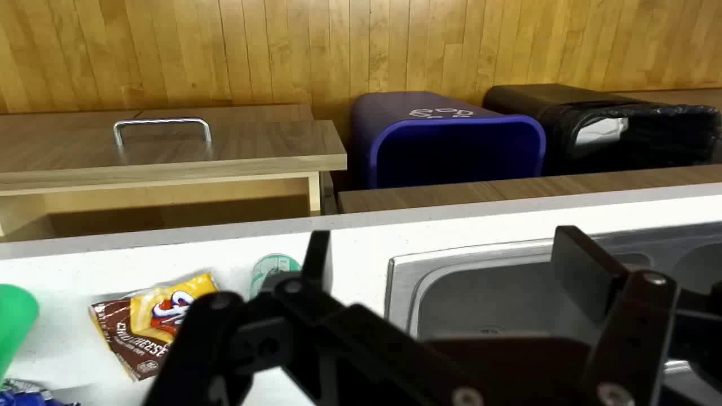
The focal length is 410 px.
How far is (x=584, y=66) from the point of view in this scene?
4.400 feet

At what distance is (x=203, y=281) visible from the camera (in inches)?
18.03

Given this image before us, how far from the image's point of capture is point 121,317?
1.506 ft

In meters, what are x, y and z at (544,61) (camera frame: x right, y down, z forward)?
(0.570, -0.448, 1.306)

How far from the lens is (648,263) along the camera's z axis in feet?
1.839

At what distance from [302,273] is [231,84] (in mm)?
1137

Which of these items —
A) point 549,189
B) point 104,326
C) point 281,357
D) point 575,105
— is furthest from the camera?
point 575,105

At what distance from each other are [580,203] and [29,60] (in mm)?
1284

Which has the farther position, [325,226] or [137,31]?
[137,31]

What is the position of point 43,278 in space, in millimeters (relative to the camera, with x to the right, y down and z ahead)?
(-331, 78, 427)

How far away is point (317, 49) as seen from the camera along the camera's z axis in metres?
1.152

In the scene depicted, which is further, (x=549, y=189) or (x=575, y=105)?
(x=575, y=105)

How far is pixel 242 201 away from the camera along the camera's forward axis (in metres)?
0.594

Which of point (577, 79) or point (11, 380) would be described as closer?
point (11, 380)

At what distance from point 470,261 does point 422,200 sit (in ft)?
0.352

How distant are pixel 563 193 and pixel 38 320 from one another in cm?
66.9

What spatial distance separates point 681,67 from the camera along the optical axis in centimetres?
141.4

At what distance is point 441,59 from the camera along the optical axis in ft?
4.054

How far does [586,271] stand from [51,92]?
4.377 ft

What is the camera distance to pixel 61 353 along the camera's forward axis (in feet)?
1.544

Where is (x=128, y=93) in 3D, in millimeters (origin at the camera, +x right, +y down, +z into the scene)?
(-632, -295, 1113)

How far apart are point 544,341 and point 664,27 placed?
1662mm

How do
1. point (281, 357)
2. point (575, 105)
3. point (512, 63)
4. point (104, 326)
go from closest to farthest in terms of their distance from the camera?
point (281, 357), point (104, 326), point (575, 105), point (512, 63)
